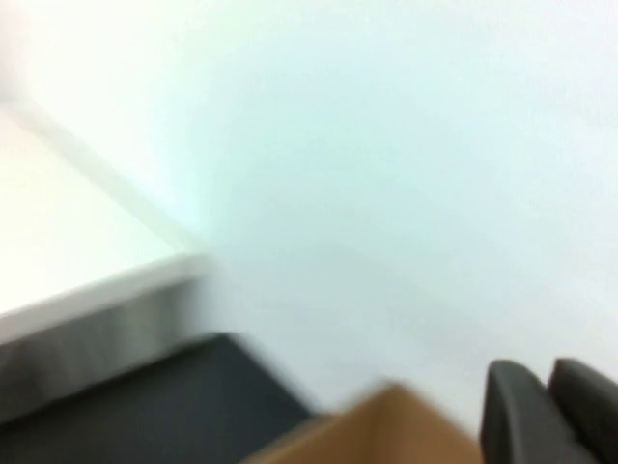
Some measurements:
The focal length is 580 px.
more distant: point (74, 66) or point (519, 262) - point (74, 66)
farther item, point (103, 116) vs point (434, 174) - point (103, 116)
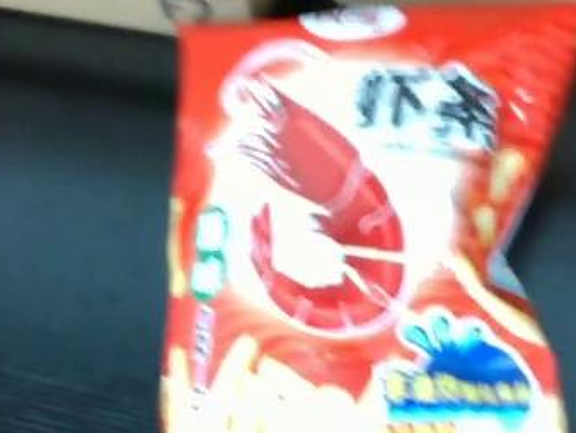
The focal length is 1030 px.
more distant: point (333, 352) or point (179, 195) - point (179, 195)
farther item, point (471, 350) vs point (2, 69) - point (2, 69)
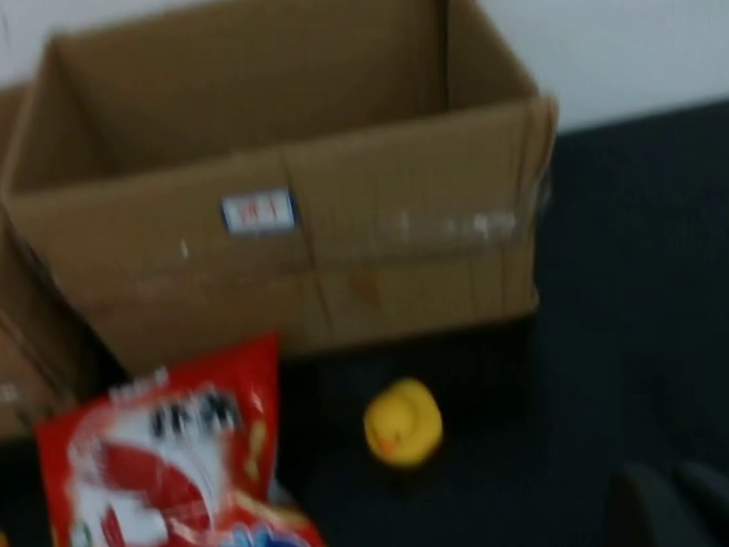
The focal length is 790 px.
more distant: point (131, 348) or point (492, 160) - point (131, 348)
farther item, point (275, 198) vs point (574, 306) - point (574, 306)
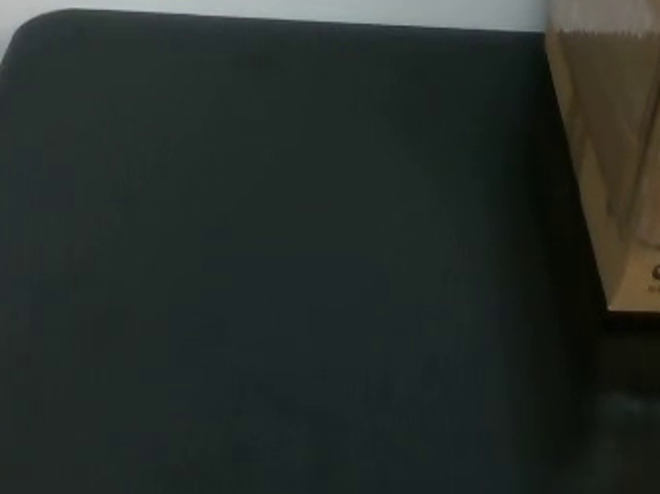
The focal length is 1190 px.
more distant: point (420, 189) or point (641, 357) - point (420, 189)
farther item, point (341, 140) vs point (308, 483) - point (341, 140)
